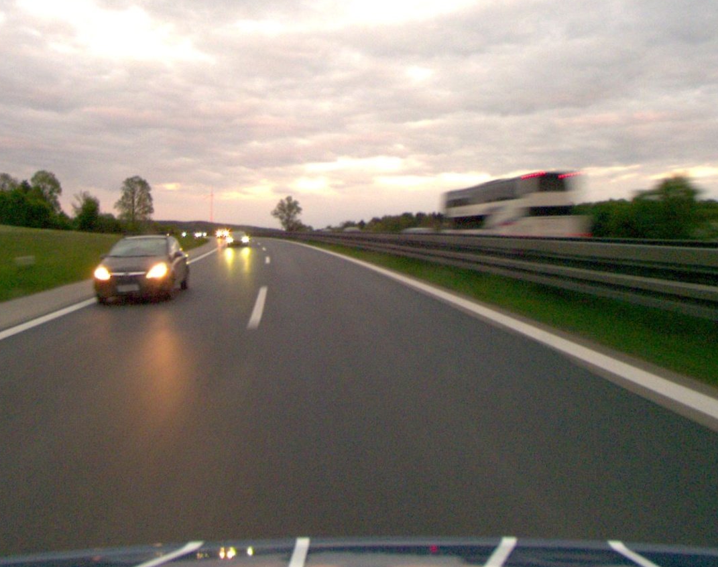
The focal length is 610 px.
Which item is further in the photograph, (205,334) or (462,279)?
(462,279)

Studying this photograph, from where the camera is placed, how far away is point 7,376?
701 centimetres

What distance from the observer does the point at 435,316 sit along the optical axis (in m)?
10.9

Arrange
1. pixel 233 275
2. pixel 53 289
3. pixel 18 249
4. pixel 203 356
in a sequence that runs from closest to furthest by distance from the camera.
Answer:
pixel 203 356
pixel 53 289
pixel 233 275
pixel 18 249

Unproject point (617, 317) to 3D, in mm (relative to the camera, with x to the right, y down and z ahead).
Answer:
(3773, 471, 9529)

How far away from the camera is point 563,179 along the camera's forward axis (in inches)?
1046

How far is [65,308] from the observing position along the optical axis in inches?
522

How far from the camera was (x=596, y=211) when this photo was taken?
27001mm

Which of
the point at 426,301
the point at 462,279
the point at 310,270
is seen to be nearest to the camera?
the point at 426,301

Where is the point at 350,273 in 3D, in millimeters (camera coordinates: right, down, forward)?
(-375, -356, 20274)

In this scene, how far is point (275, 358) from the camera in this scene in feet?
25.7

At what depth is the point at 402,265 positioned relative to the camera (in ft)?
70.1

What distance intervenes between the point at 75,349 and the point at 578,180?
2318 centimetres

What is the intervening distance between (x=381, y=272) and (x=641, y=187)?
23770 millimetres

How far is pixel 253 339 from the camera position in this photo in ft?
30.0

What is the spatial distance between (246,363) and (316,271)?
1435 cm

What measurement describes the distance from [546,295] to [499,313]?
1113 millimetres

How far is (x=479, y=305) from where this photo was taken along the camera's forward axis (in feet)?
39.5

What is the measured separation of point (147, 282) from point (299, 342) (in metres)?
5.32

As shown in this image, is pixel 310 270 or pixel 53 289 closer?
pixel 53 289

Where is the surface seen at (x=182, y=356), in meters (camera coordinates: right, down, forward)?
(-2.38, 0.96, 8.02)

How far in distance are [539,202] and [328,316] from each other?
19071mm
